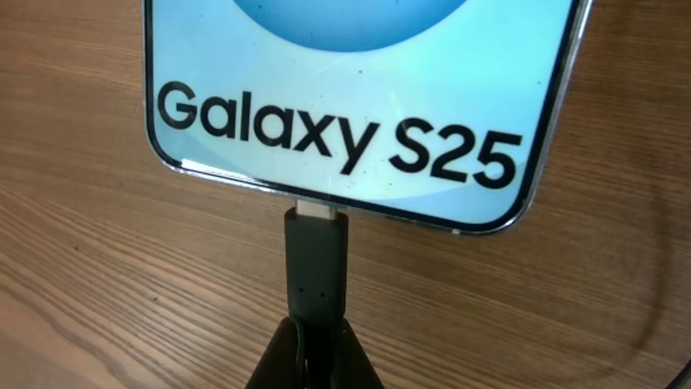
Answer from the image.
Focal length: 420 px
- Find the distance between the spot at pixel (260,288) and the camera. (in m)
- I'd estimate 0.321m.
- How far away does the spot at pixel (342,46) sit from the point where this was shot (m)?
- I'd estimate 0.065m.
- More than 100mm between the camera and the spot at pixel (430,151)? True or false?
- False.
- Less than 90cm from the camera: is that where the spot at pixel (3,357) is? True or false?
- True.
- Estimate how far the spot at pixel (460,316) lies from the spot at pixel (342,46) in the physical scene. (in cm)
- Straight line: 24.5cm.
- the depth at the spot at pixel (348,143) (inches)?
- Approximately 2.7in.
